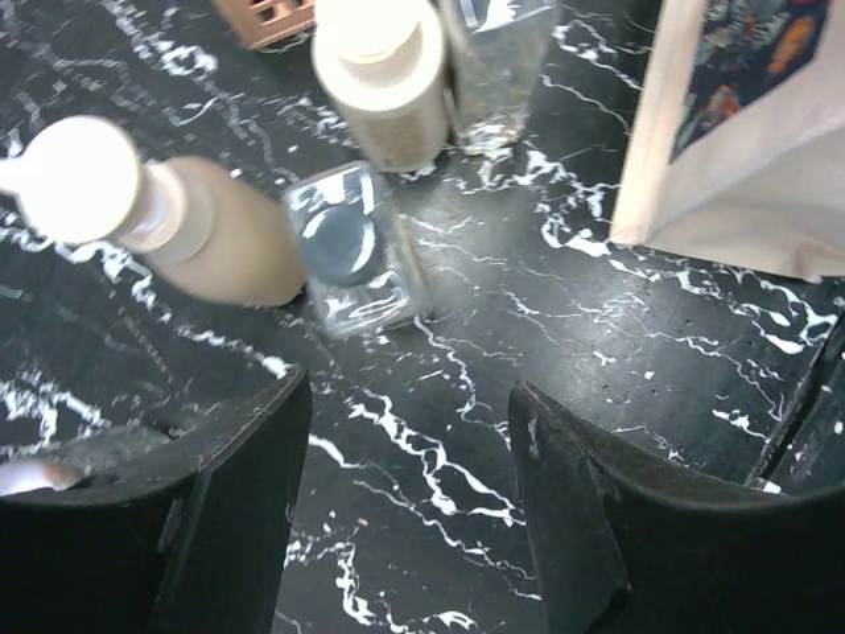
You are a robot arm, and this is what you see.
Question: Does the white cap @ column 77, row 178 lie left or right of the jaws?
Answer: From what I can see, left.

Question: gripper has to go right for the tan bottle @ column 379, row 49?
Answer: No

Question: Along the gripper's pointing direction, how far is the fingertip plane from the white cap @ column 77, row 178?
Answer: Estimated 0.083 m.

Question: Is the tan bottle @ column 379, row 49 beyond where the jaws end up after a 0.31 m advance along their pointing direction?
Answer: No

